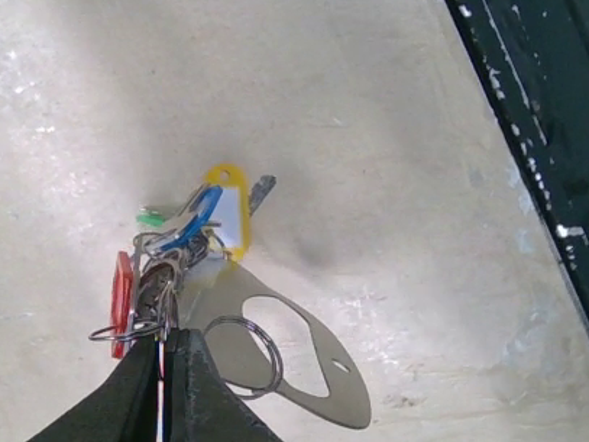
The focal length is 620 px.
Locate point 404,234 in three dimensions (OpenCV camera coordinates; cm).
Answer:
(5.2, 0.7, 31.1)

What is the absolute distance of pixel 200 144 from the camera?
309 mm

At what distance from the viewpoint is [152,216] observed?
1.020 feet

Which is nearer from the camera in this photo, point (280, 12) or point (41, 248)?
point (280, 12)

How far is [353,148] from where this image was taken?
30.7cm

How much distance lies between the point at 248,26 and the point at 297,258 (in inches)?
4.53

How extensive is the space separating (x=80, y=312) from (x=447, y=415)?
198 millimetres

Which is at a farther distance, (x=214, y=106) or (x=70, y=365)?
(x=70, y=365)

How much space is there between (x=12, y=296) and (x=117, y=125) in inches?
4.42

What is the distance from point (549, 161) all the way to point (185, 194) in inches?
6.72

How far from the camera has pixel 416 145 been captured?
1.003 feet

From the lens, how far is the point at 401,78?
30.2cm

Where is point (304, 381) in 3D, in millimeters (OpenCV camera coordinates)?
(4, 83, 323)

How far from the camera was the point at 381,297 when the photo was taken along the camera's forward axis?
316mm

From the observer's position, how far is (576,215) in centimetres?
30.4

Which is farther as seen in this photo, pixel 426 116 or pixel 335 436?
pixel 335 436

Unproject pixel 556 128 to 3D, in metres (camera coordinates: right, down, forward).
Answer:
(0.116, -0.041, 0.300)

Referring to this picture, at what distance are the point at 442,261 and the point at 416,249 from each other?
14 millimetres

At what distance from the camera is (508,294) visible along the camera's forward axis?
1.028 feet

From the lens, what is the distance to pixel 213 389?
4.15 inches

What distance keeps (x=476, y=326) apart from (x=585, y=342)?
50mm
